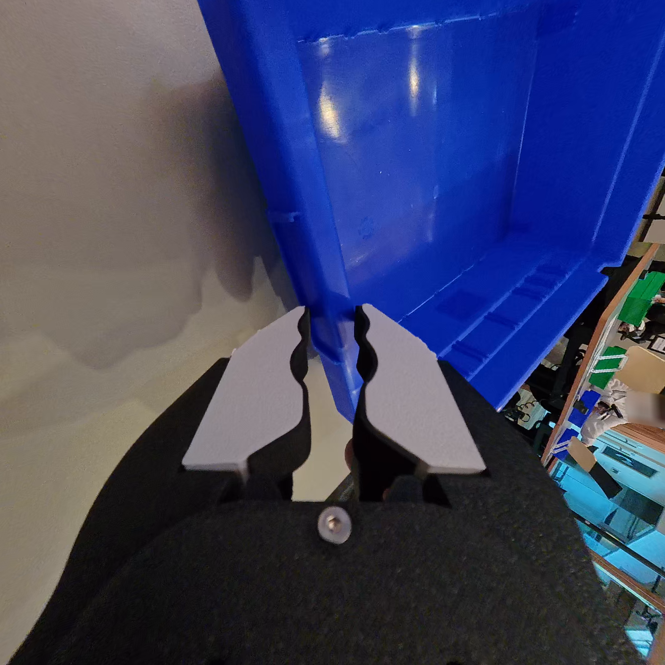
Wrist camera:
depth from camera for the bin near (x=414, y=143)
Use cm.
18.1cm

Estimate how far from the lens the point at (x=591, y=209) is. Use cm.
25.3cm

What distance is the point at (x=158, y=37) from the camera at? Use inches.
3.9in

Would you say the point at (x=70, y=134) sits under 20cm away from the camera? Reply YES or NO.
YES

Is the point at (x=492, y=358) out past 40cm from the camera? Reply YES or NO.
NO

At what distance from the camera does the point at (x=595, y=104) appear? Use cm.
21.7cm

